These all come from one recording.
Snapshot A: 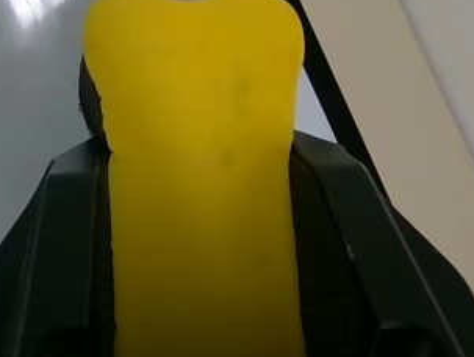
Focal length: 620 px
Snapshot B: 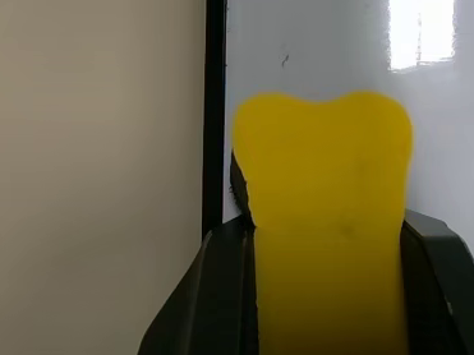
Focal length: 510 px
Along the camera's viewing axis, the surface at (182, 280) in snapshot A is 7.9 centimetres out.
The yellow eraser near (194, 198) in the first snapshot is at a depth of 8.2 centimetres.
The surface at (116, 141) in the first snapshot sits 8.2 centimetres from the camera.
